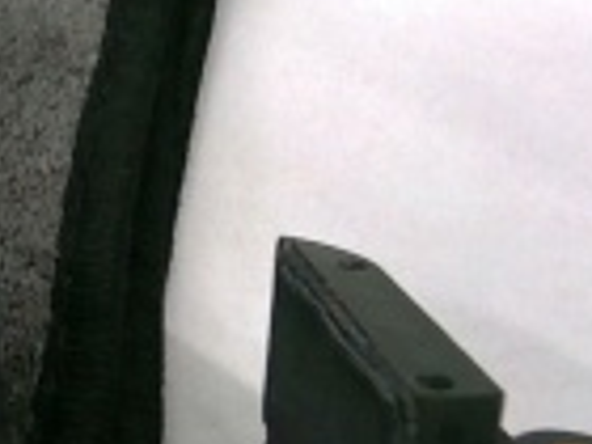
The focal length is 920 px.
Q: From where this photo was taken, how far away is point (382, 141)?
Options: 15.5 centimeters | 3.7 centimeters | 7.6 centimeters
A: 15.5 centimeters
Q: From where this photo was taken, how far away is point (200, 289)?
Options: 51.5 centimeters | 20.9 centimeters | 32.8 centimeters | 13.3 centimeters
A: 13.3 centimeters
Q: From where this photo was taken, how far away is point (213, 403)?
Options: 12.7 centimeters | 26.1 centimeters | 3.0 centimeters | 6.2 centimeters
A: 12.7 centimeters
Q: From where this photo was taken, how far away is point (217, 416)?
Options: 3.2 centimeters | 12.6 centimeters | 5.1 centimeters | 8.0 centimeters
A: 12.6 centimeters
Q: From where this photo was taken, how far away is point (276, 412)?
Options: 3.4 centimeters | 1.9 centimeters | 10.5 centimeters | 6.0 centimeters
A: 10.5 centimeters
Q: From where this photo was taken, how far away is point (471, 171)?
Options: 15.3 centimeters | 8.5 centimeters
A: 15.3 centimeters
